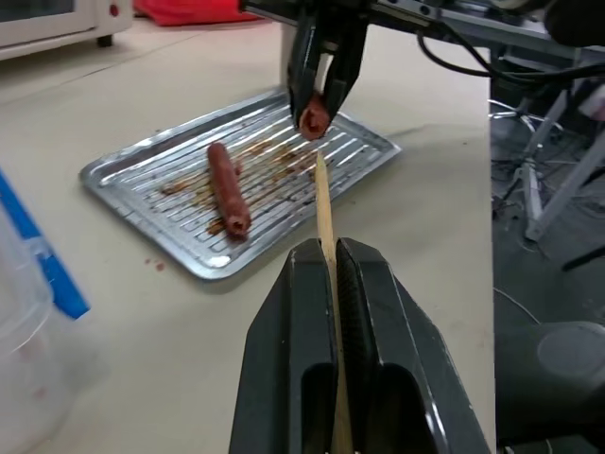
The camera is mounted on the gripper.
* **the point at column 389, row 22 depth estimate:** 22.5 centimeters
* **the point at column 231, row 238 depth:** 23.4 centimeters
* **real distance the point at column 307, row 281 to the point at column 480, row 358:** 16.4 centimeters
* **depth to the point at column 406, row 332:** 6.4 centimeters
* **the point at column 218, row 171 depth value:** 27.0 centimeters
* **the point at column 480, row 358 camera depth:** 19.5 centimeters
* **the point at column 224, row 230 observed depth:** 24.0 centimeters
